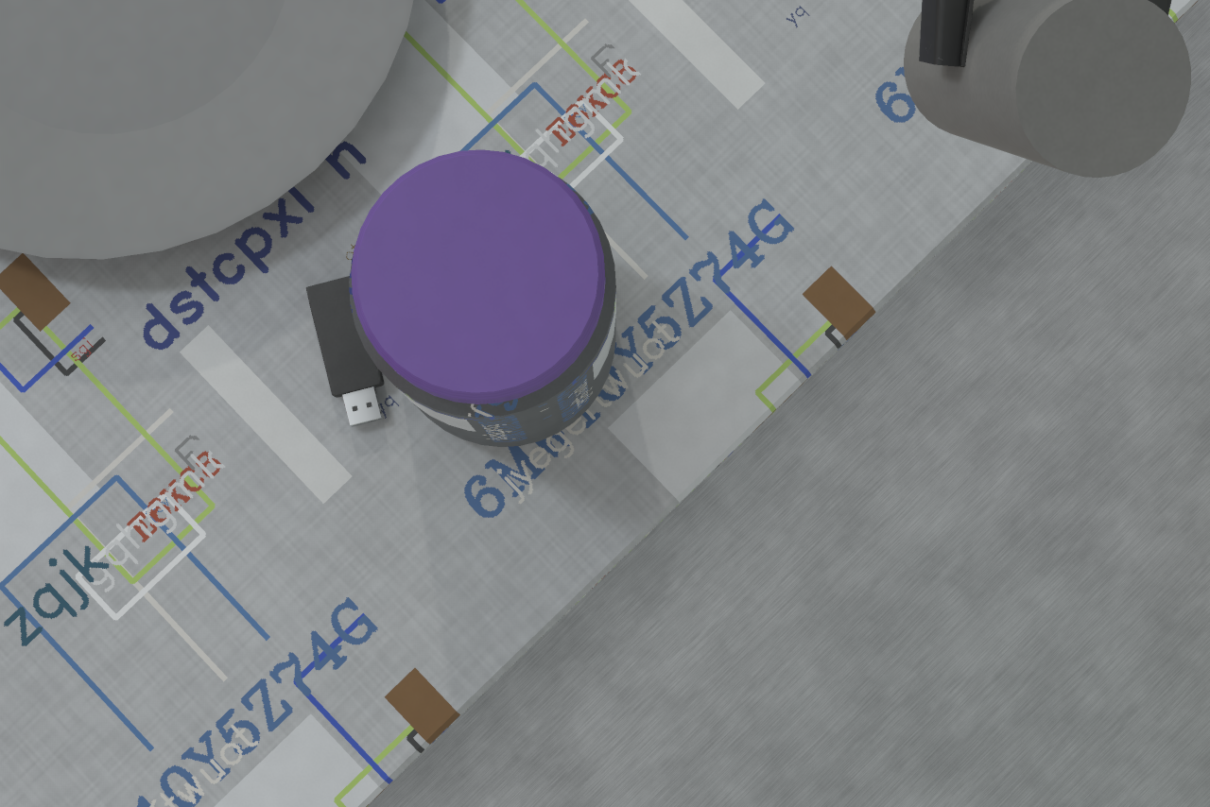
**Question:** Checking: how far is the plug seen at column 345, row 351 from the jar seen at column 487, row 296 in centimetres?
**Answer:** 14.1 cm.

**Question:** closest to cam between the cylinder seen at column 1061, row 82 and the jar seen at column 487, row 296?
**Answer:** The cylinder.

**Question:** Quick check: how far is the cylinder seen at column 1061, row 82 from the spot at column 621, row 258 in centimetres?
**Answer:** 37.0 cm.

**Question:** Which lies at the greater depth: the spot at column 486, row 291 or the spot at column 23, row 532?
**Answer:** The spot at column 23, row 532.

**Question:** Which is the more distant of the spot at column 512, row 422 and the spot at column 1173, row 538?
**Answer:** The spot at column 1173, row 538.

**Question:** Need to know if the spot at column 665, row 653 is further from the camera than the spot at column 207, row 714.
**Answer:** Yep.

**Question:** How far does the plug seen at column 345, row 351 lie from the point of view of this shot in centimetres?
**Answer:** 66.1 cm.

**Question:** depth of the spot at column 621, row 258
(in centimetres)
**Answer:** 67.2 cm.

